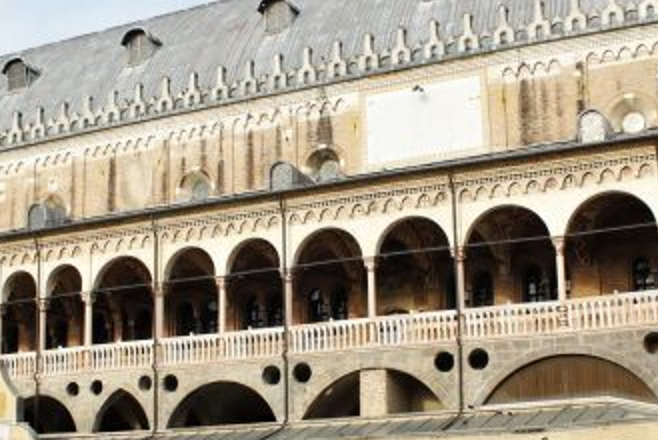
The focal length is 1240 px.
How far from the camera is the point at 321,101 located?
35686mm

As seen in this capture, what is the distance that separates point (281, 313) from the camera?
35.9 meters

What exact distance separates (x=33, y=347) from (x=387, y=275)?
1307 cm

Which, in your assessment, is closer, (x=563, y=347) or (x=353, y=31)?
(x=563, y=347)

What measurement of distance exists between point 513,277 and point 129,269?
453 inches

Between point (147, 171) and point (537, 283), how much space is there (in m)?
12.9

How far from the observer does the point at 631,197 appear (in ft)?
97.9

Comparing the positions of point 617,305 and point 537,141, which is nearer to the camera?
point 617,305

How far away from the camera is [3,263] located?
120 feet

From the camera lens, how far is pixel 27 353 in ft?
116

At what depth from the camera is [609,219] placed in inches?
1213

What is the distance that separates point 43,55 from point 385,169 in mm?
18184

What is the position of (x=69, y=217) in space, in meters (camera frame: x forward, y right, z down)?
(38.66, -8.14, -0.09)

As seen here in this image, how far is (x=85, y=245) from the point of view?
35.3m

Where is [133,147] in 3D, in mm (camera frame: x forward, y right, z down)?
(38694, -6109, -2264)

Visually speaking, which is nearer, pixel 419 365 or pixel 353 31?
pixel 419 365

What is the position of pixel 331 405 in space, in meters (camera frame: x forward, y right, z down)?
(31.65, 0.05, 4.75)

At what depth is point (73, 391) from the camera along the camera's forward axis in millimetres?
33899

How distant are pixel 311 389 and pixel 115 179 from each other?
11818 mm

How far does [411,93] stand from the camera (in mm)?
34621

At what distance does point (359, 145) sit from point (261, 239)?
4206mm
